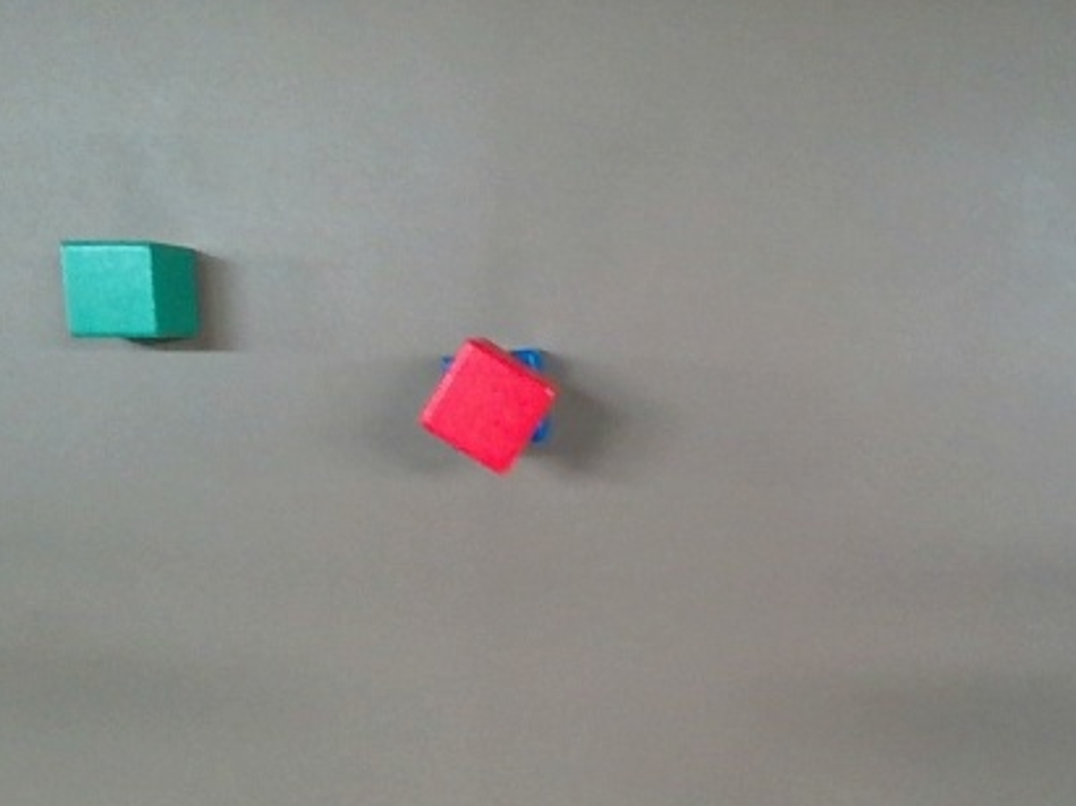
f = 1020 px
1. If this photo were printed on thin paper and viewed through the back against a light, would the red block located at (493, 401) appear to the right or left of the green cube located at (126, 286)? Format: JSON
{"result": "left"}
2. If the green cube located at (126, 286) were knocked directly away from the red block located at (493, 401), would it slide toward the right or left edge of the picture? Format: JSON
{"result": "left"}
